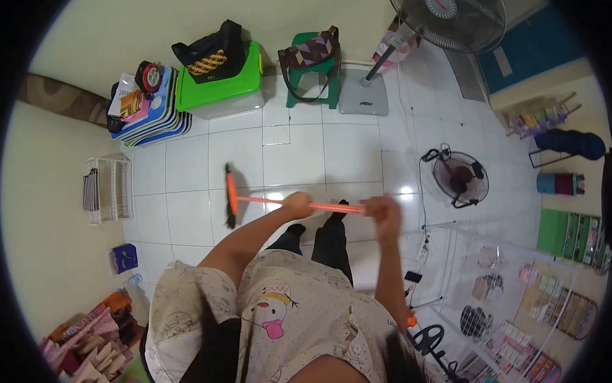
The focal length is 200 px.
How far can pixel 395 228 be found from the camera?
37.5 cm

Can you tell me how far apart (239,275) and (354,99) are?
1.247m

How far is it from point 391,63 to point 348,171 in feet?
3.020

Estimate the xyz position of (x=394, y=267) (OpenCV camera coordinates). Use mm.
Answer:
(185, 157, 371)

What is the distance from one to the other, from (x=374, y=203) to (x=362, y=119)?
103.7 cm

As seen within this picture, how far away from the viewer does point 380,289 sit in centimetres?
37.6

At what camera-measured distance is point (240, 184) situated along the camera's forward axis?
1.274 m

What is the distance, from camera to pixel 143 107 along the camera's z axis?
0.827 meters

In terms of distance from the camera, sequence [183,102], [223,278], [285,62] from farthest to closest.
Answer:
[183,102], [285,62], [223,278]

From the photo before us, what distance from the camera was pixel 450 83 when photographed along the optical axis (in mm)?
1279

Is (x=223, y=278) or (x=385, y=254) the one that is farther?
(x=385, y=254)

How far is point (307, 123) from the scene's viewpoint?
1.271 metres

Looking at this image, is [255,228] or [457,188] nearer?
[255,228]

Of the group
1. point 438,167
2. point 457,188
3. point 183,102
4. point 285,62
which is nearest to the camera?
point 285,62

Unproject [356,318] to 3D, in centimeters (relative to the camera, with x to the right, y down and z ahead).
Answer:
(6.8, 17.0, 22.6)

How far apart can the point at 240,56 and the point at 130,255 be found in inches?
69.59

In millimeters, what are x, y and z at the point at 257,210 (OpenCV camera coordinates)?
(-313, 120, 1263)

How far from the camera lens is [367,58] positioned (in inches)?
44.57

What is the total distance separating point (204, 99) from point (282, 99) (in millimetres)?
524

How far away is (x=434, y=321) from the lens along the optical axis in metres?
1.342

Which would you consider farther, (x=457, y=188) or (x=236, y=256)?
(x=457, y=188)

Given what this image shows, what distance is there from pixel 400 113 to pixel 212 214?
4.939 ft

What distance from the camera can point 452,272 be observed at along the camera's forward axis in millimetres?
1266
